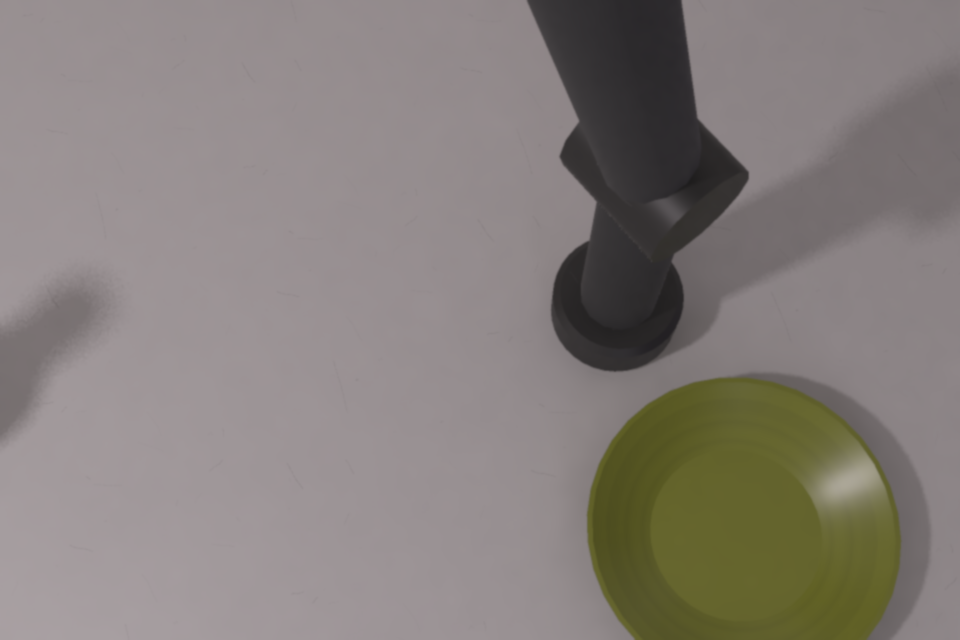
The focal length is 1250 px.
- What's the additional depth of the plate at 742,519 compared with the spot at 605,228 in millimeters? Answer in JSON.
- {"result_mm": 107}
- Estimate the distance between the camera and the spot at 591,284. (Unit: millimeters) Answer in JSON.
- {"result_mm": 650}
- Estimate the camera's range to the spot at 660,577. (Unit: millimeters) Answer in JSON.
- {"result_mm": 672}
